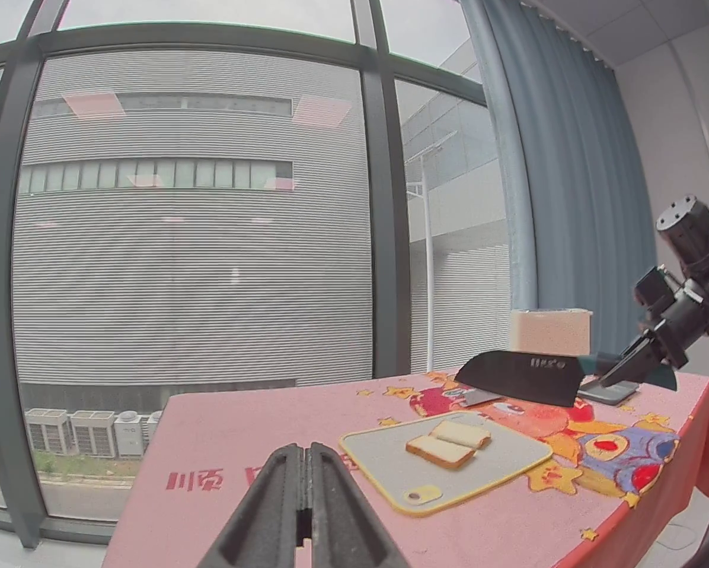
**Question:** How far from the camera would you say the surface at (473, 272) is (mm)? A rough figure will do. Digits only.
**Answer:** 1395

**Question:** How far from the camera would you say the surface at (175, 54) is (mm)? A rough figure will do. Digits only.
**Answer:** 939

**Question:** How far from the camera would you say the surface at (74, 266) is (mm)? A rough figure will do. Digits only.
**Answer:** 803

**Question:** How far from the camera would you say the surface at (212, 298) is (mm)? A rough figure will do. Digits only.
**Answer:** 1008

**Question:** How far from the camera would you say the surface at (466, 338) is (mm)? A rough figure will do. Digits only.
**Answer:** 1375

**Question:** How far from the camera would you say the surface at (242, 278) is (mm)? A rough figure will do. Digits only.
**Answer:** 1053

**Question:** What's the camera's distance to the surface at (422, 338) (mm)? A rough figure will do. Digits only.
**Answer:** 1273

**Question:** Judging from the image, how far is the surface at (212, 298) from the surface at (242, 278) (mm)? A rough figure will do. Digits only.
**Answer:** 129

